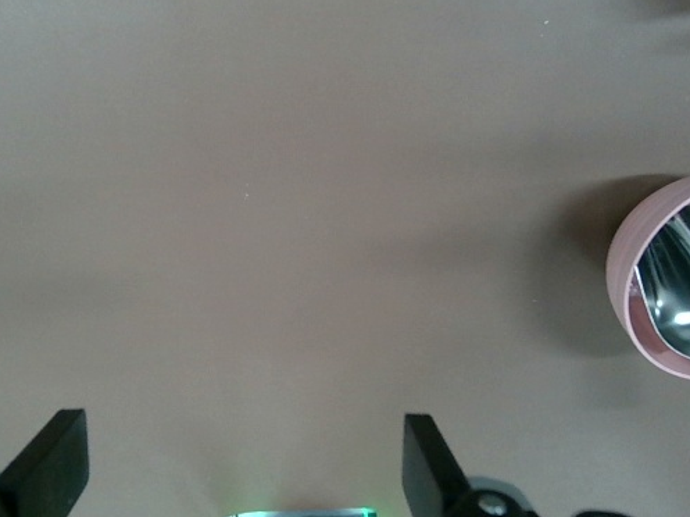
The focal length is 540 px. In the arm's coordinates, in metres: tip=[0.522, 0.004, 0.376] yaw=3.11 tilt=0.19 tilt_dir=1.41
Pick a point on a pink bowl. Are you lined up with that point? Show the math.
Pink bowl: pixel (653, 213)
Where the gripper would land: (279, 173)
Gap right in the image ≈ 0.325 m
Gap up in the image ≈ -0.022 m
Image right, in the arm's axes = (cos(yaw), sin(yaw)) = (cos(3.11), sin(3.11)) = (-1.000, 0.032)
Image up, in the arm's axes = (-sin(yaw), cos(yaw)) = (-0.032, -1.000)
Move = gap right * image right + gap up * image up = 0.325 * (-1.000, 0.032) + (-0.022) * (-0.032, -1.000) = (-0.324, 0.032) m
New position = tip + move = (0.522, 0.004) + (-0.324, 0.032) = (0.198, 0.036) m
Length of the move = sqrt((-0.324)^2 + 0.032^2) = 0.326 m
Lined up (within 0.02 m)? 0.326 >= 0.02, so no
